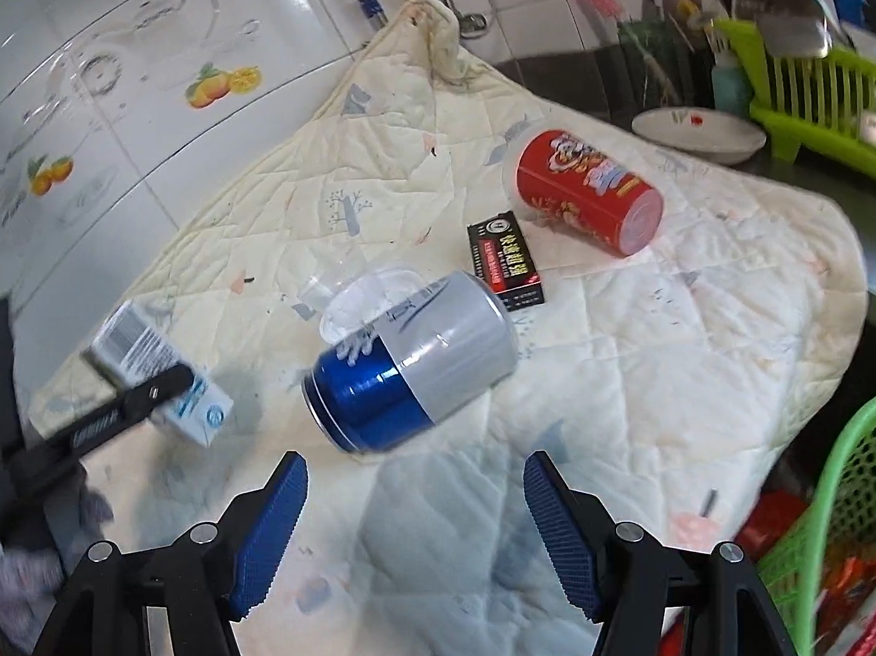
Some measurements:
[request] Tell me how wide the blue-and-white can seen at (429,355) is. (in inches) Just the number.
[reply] 2.5
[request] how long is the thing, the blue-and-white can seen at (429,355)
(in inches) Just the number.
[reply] 4.5
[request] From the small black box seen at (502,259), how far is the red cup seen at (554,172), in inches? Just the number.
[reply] 3.2
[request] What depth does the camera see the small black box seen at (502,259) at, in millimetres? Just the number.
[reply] 272
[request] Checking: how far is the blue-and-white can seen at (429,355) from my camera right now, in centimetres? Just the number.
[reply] 19.1
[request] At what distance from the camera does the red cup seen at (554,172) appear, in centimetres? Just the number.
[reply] 25.1
